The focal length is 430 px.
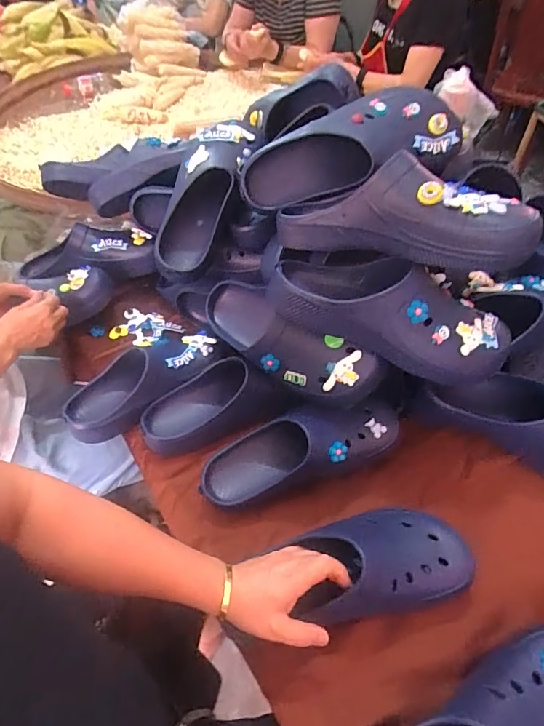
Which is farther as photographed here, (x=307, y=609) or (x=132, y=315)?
(x=132, y=315)

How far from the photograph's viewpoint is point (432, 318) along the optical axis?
1.615 ft

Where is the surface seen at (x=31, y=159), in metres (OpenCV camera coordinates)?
(-0.701, -0.593, 1.258)

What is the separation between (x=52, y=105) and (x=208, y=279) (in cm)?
139.9

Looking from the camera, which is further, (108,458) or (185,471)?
(108,458)

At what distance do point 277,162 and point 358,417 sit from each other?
1.250 feet

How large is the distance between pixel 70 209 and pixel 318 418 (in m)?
0.736

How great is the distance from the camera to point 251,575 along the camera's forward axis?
0.443m

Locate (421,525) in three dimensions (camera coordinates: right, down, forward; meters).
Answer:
(0.179, 0.195, 0.517)

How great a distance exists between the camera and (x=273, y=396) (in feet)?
2.056

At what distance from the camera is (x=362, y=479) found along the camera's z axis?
606mm

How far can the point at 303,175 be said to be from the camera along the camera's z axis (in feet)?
2.060

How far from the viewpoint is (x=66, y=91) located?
167.3 centimetres

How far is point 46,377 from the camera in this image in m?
0.914

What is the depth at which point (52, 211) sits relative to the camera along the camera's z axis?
962 mm

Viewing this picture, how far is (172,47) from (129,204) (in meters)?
1.202

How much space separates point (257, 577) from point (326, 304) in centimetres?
30.5

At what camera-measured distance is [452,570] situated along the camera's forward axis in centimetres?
48.0

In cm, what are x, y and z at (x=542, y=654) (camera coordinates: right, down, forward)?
(26.4, 28.4, 42.1)

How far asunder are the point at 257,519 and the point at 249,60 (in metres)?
1.717

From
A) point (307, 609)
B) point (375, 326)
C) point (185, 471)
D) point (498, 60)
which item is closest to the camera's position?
point (307, 609)

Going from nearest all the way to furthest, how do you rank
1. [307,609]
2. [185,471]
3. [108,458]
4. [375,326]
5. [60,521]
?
1. [60,521]
2. [307,609]
3. [375,326]
4. [185,471]
5. [108,458]

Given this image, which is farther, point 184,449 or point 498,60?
point 498,60
